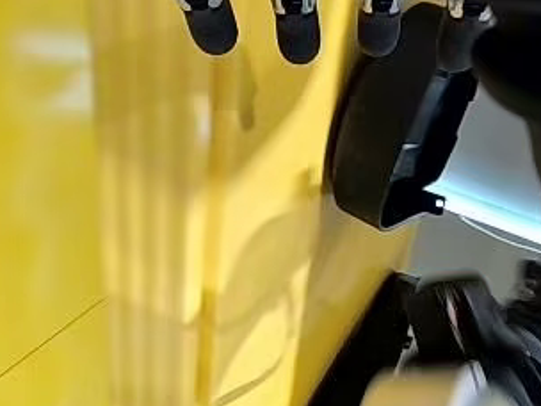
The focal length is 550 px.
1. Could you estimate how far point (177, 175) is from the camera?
approximately 7.7 inches
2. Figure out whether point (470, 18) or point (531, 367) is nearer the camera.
point (470, 18)
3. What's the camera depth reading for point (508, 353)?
approximately 8.6 inches
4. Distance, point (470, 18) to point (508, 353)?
approximately 5.5 inches
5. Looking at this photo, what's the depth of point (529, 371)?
approximately 8.6 inches
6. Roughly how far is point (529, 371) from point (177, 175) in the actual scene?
approximately 6.2 inches
